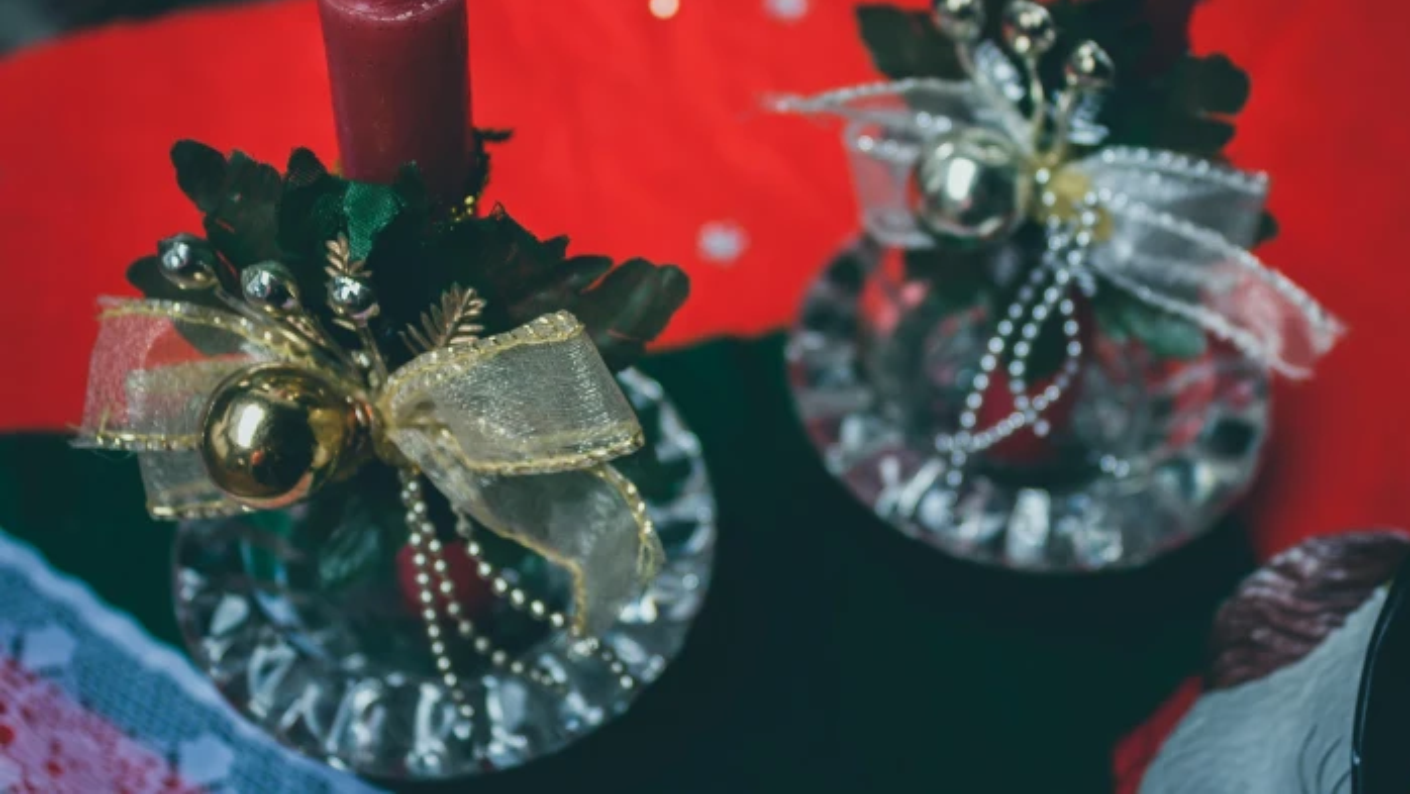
What's the minimum gripper opening that fits around the decorated candle holder at (405,469)? Roughly is fine.
The decorated candle holder at (405,469) measures 10 centimetres across.

Which lies at the greater depth: the red candle at (392,35) or the glass candle holder at (370,641)?
Comparing the red candle at (392,35) with the glass candle holder at (370,641), the object at greater depth is the glass candle holder.

Tell me how long the gold organza ribbon is, end to end. Roughly is fine.
The length of the gold organza ribbon is about 9 centimetres.

how big is the glass candle holder at (370,641) lengthwise
Roughly is fine.
The real-world length of the glass candle holder at (370,641) comes to approximately 9 centimetres.

Please tell me how long the silver ribbon bow at (1077,209) is. Roughly is fine.
Measured end to end, the silver ribbon bow at (1077,209) is approximately 11 centimetres.

Where along the depth axis is the decorated candle holder at (405,469), counting from the camera? Roughly is fine.
From the lens, the decorated candle holder at (405,469) is about 39 centimetres away.

Estimate depth: the silver ribbon bow at (1077,209). Roughly is fine.
From where the picture was taken, the silver ribbon bow at (1077,209) is about 43 centimetres away.

